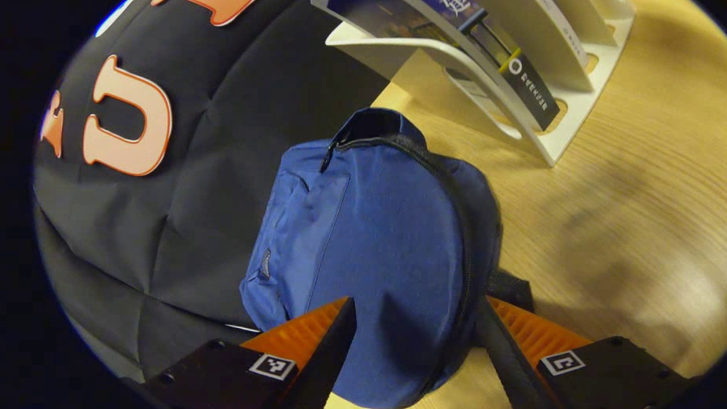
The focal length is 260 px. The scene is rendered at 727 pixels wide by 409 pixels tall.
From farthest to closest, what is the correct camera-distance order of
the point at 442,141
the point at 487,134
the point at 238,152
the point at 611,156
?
the point at 238,152 > the point at 442,141 > the point at 487,134 > the point at 611,156

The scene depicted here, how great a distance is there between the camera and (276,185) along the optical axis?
43.0 cm

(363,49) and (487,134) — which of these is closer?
(363,49)

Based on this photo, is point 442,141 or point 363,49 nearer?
point 363,49

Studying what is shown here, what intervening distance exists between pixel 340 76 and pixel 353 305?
51.0cm

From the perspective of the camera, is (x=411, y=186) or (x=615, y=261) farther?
(x=411, y=186)

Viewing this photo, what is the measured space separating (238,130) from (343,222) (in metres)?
0.394

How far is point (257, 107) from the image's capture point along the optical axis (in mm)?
462

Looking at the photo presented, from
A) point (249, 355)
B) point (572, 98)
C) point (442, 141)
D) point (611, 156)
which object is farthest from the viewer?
point (442, 141)

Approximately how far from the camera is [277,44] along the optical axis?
0.386 meters

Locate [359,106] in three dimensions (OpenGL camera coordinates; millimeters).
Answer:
(-16, 257, -545)

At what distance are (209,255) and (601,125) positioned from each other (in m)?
0.827

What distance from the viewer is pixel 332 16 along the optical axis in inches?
14.86

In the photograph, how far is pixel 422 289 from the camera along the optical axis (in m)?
0.163

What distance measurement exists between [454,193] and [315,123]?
44.5 centimetres

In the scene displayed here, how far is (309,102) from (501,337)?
1.800 feet

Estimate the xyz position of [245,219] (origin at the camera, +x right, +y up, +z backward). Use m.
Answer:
(-0.317, -0.047, -0.620)

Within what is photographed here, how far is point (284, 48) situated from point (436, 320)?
0.550m

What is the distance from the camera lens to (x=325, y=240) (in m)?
0.271

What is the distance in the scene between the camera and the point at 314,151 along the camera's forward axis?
0.364 meters

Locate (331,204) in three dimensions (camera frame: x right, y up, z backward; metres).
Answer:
(-0.037, 0.000, -0.287)

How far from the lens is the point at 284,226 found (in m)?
0.353

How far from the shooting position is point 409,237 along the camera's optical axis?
186mm
